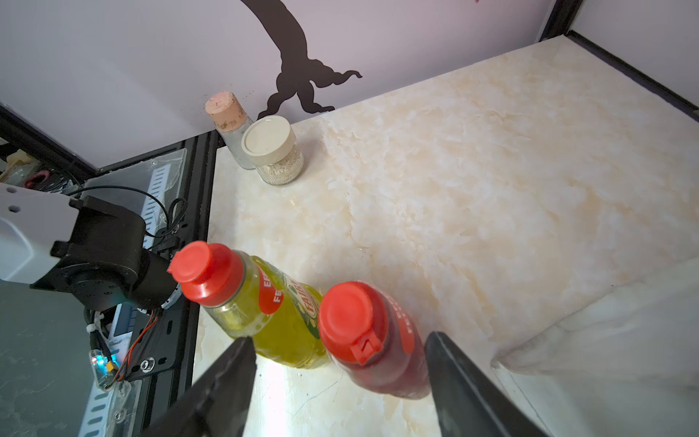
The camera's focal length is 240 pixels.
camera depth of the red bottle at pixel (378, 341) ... 4 inches
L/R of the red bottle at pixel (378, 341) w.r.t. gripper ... Right
